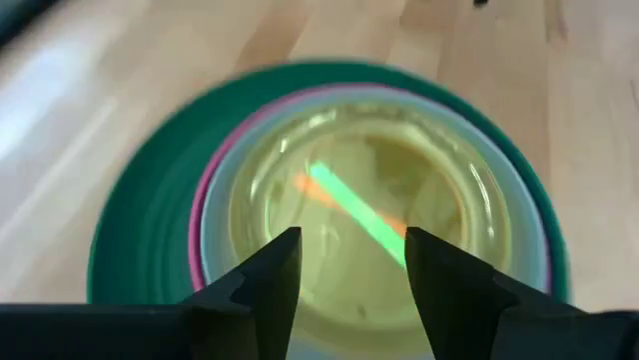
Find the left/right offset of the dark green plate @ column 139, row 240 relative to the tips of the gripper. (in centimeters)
left: 11.9 centimeters

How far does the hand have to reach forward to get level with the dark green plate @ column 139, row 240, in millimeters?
roughly 70 millimeters

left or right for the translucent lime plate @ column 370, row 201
right

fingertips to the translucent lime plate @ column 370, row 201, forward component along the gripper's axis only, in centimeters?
roughly 10.3 centimeters

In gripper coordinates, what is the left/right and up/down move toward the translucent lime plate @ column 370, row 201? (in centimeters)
right: 2.2 centimeters, down: 3.0 centimeters

